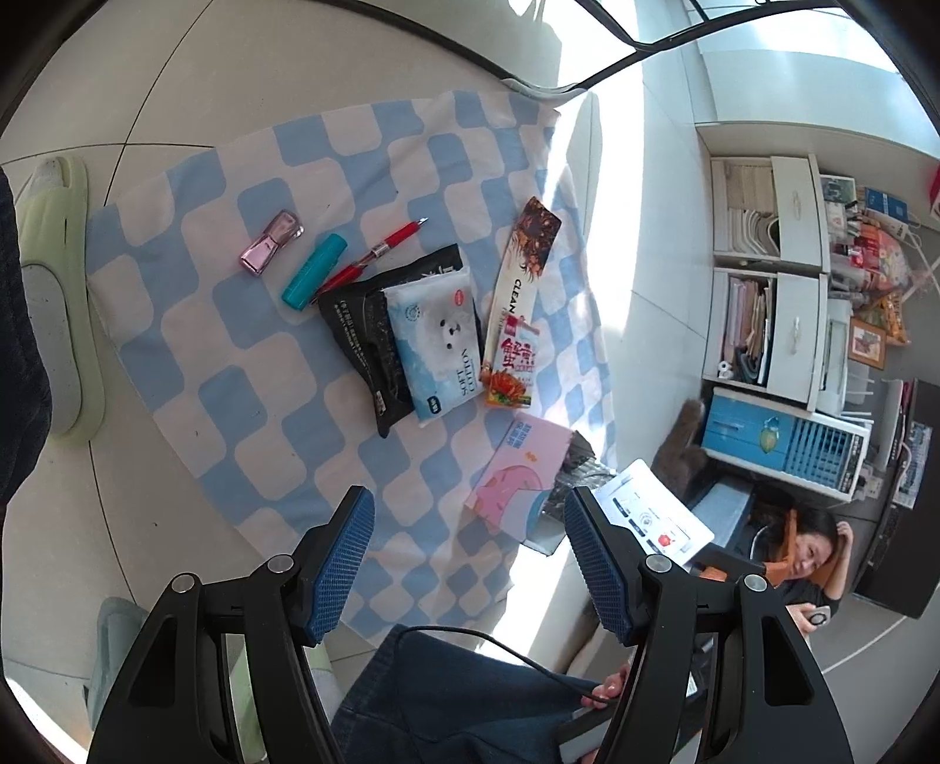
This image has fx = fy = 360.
Which is more close to camera, the white-blue tissue pack @ (438, 347) or the pink metallic bottle @ (271, 243)? Reply in plain English. I'd say the pink metallic bottle.
Estimate the camera's range to the teal tube @ (314, 271). Report lengths in m. A rough figure will do. Reply in plain English. Estimated at 0.26 m.
At what distance from the camera does the pink flat packet @ (519, 479) appear? Report lengths in m. A rough figure will do. Reply in plain English. Maybe 0.42 m.
How far is the orange-red snack packet @ (510, 371) from where the picture was taken? Report lengths in m. A rough figure will do. Reply in plain English. The camera is 0.42 m from the orange-red snack packet @ (510, 371).
Which is further off, the black pouch @ (368, 347) or the long sachet @ (516, 294)? Reply in plain English. The long sachet, by depth.
How far would I have to move to get from the black pouch @ (368, 347) to the orange-red snack packet @ (510, 371) in a straight line? Report lengths in m. A rough figure will do. Reply in plain English. That's roughly 0.18 m.
